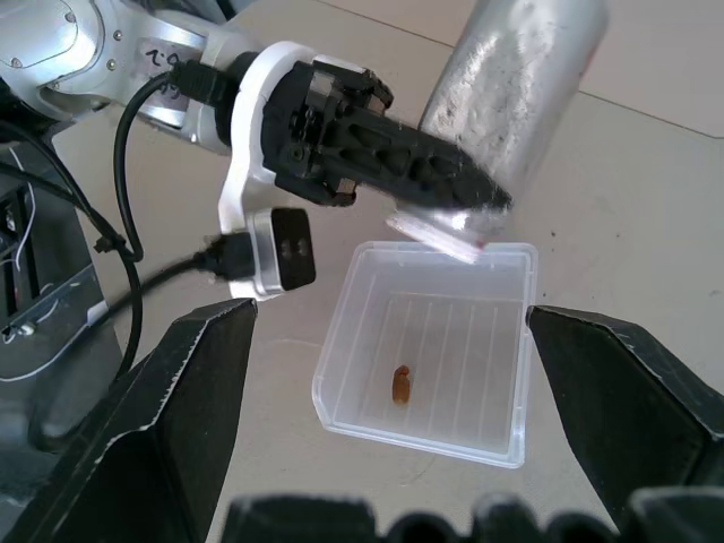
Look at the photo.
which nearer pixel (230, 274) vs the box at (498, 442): pixel (230, 274)
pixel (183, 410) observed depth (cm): 6.4
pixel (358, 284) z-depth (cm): 29.9
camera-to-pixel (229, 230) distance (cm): 19.3
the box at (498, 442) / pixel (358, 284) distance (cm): 12.8
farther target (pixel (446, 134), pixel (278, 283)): pixel (278, 283)
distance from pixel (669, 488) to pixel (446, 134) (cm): 12.7
